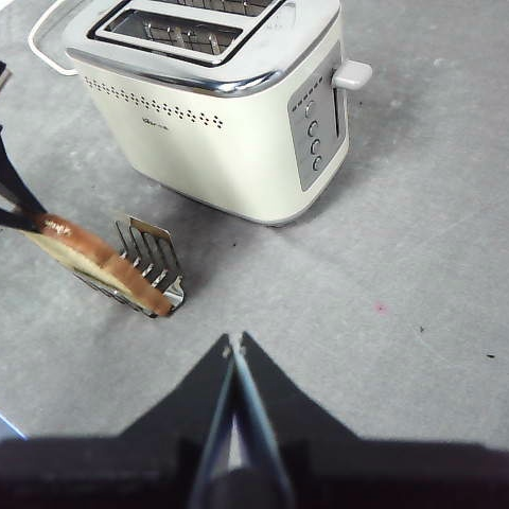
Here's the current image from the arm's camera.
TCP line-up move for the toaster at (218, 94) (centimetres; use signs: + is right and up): [-1.3, 5.3]
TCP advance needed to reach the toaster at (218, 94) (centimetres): 27.0
